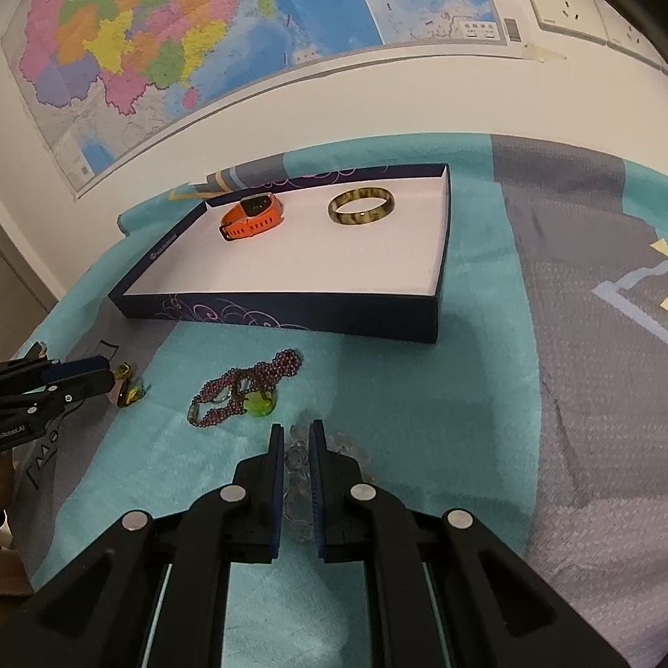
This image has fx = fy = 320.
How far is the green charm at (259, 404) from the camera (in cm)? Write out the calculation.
True size ≈ 1.7 cm
Endpoints: (243, 404), (275, 404)
Size in the image = 275 - 243 = 32 px
Depth = focal length × true size / size in the image = 320 × 1.7 / 32 = 17.0 cm
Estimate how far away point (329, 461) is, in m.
0.094
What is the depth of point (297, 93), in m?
0.282
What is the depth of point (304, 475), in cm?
12.8
